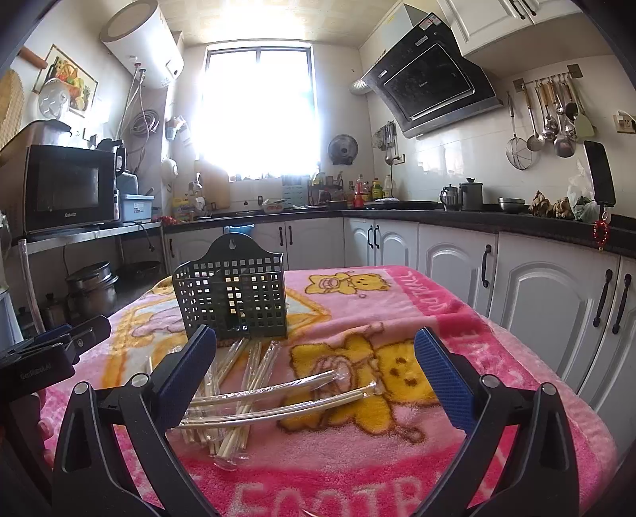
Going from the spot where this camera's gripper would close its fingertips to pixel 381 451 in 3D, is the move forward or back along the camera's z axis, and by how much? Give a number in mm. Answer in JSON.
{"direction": "forward", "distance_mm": 22}

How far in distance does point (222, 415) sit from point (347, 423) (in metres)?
0.119

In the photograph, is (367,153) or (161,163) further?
(367,153)

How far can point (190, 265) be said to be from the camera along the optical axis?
1.277 ft

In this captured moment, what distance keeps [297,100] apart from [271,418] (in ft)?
8.411

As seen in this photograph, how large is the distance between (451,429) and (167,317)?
0.517 metres

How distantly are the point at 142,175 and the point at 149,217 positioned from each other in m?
0.528

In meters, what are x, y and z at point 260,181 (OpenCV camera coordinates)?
(-0.496, -0.707, 2.044)

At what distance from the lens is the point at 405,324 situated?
34.9 centimetres

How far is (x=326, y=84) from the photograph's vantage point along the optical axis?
2.000m

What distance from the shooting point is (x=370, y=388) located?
0.237 metres

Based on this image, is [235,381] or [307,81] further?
[307,81]

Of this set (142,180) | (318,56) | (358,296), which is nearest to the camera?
(358,296)

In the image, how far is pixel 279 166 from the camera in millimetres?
2103

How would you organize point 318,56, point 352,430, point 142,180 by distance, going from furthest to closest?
1. point 318,56
2. point 142,180
3. point 352,430

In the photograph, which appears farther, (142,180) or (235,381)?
(142,180)

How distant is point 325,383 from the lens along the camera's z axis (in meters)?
0.252

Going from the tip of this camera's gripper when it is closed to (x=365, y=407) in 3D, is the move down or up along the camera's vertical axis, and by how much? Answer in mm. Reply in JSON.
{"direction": "down", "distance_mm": 110}

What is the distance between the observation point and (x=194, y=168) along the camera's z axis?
182.6cm

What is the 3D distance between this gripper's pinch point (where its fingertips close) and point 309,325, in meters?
0.273

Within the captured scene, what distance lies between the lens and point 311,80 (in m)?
2.043

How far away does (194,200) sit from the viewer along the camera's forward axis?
66.19 inches

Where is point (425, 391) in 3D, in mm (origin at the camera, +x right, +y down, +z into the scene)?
(118, 140, 217)

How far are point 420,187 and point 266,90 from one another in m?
1.745

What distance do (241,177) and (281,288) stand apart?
77.10 inches

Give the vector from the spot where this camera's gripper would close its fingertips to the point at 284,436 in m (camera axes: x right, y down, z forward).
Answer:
(-0.029, 0.121, 0.049)

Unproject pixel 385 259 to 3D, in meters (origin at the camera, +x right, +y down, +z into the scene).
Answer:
(0.354, -0.010, 1.216)
